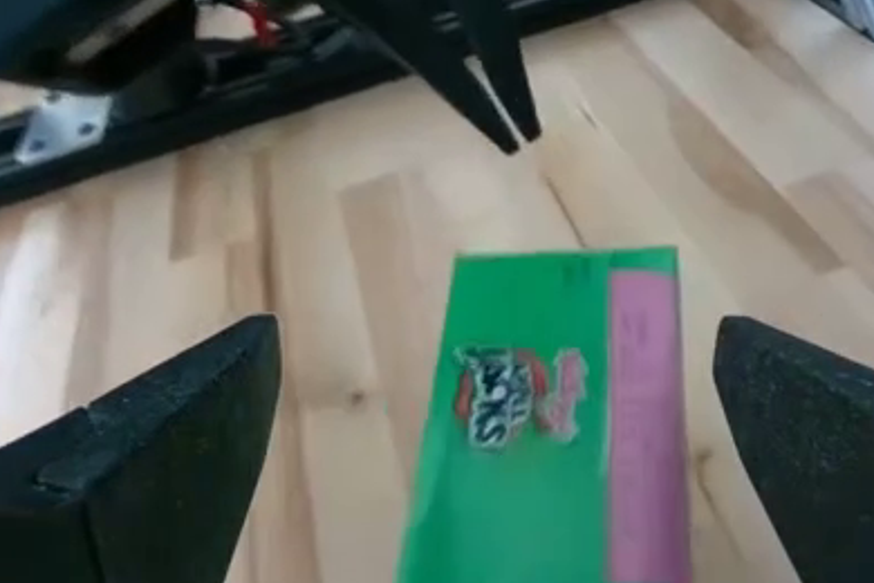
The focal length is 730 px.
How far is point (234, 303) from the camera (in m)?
0.320
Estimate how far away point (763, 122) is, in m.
0.331
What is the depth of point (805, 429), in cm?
8.5
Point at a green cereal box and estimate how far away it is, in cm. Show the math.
Location: (550, 523)
Edges: (424, 432), (684, 432)
Size in the image = 684 - 424 = 260 px
Real size ≈ 3.9 cm
Distance from the camera = focal length · real size / size in the image = 730 · 3.9 / 260 = 10.9 cm
